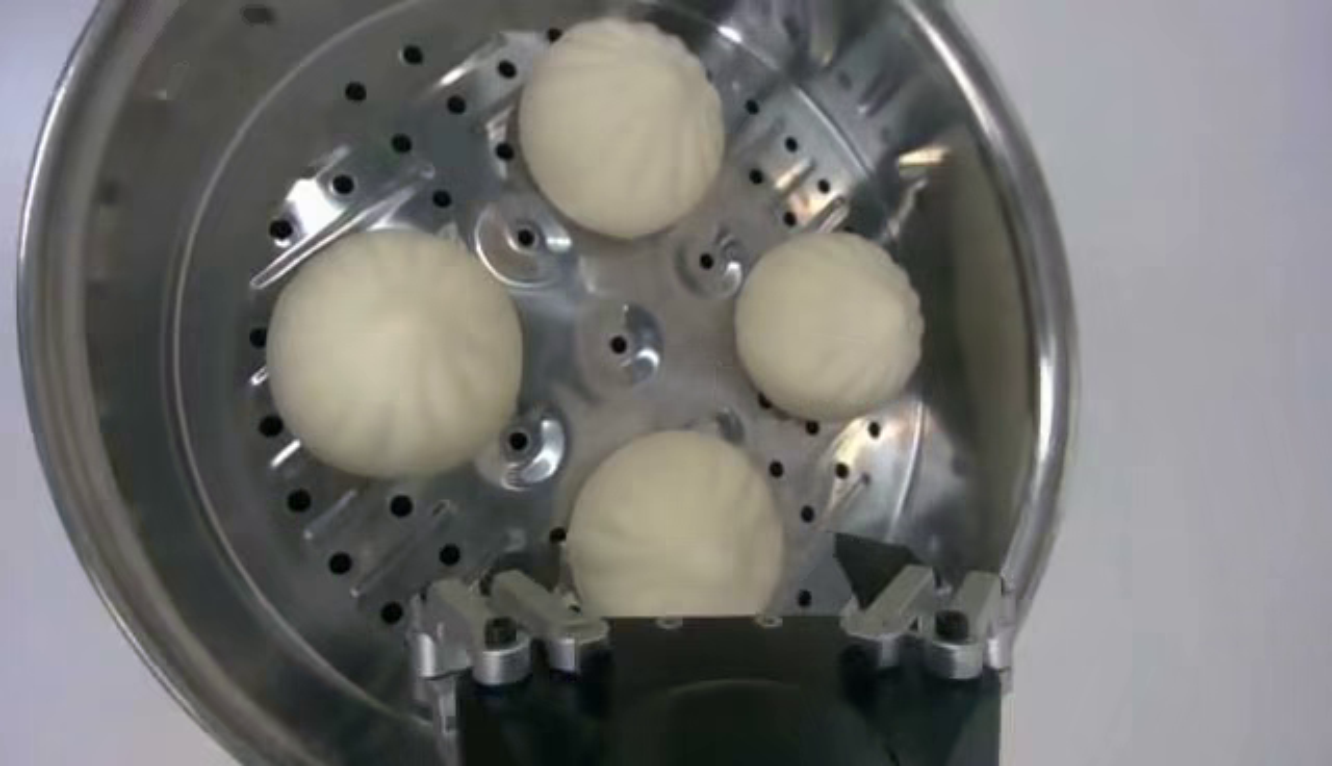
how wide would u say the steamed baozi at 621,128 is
Looks like 72 mm.
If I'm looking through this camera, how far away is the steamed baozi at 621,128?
It's roughly 221 mm from the lens.
